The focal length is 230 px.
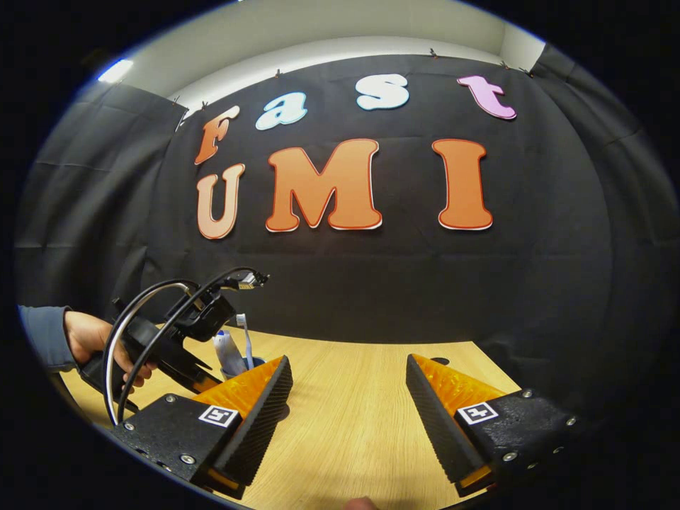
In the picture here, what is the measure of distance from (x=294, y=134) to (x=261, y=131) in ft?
0.532

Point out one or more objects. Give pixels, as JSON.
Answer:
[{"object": "cup", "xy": [258, 362]}]

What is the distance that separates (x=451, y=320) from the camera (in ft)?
1.693

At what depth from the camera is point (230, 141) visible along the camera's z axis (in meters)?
0.738

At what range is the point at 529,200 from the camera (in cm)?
40.7

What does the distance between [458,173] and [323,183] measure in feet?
1.181

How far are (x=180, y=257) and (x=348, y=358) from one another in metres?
0.835

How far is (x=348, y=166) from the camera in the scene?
57.1 centimetres

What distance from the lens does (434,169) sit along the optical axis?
494 mm

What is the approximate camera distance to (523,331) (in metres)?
0.434

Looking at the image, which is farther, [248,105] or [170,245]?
[170,245]

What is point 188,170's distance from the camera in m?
0.805

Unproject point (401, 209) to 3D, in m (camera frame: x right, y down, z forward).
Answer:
(0.151, -0.127, 0.531)

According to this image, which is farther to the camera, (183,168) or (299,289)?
(183,168)

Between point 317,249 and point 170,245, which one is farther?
point 170,245

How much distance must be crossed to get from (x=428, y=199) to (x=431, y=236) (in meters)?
0.104

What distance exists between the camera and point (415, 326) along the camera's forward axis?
0.550m

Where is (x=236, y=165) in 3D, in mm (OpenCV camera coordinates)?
(-382, -378, 718)
